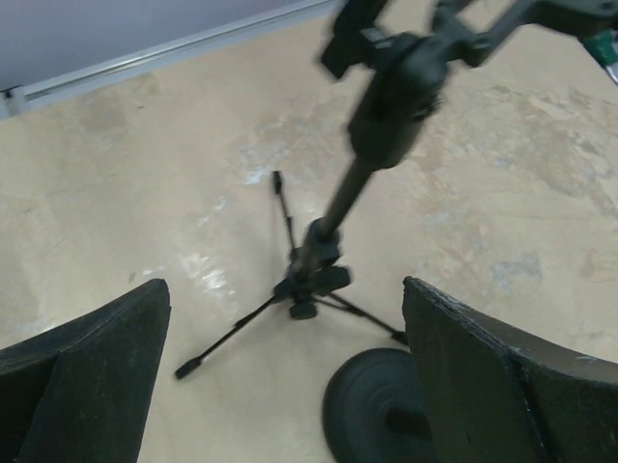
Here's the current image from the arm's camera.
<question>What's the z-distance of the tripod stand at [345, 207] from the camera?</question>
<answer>18.3 cm</answer>
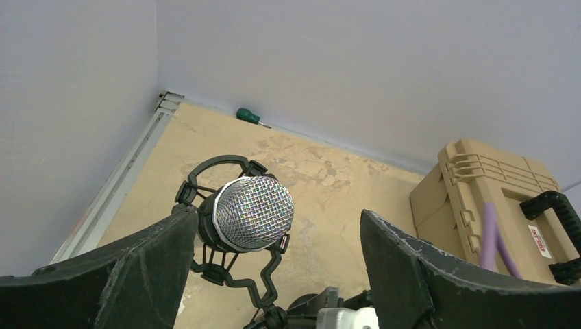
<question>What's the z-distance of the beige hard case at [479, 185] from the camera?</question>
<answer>52.7 cm</answer>
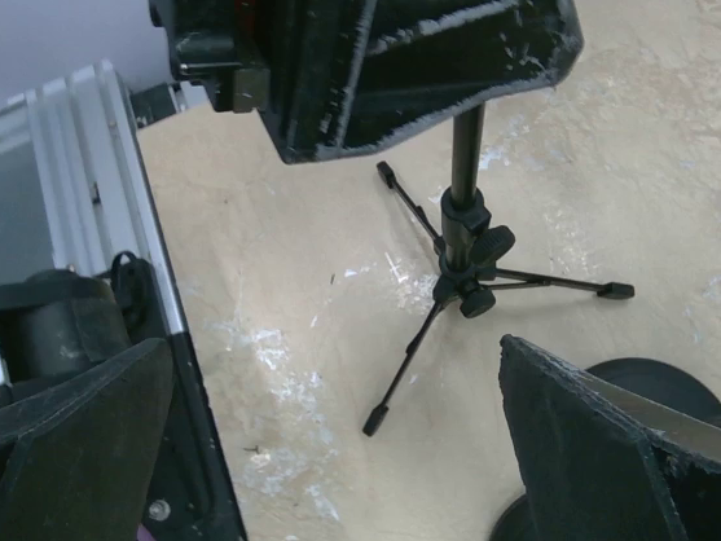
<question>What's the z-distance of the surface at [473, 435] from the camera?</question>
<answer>37.0 cm</answer>
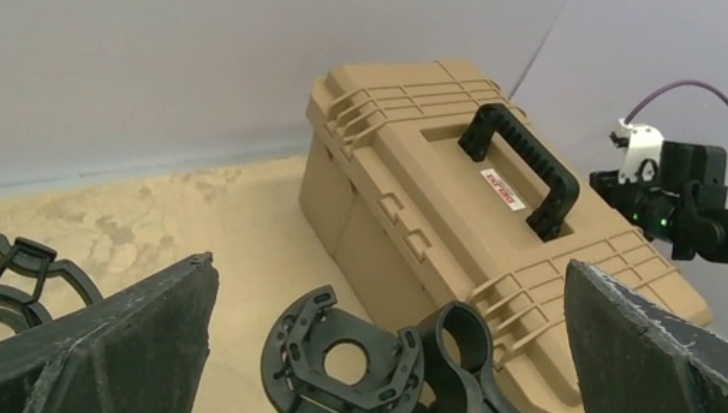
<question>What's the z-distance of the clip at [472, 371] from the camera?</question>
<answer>40.8 cm</answer>
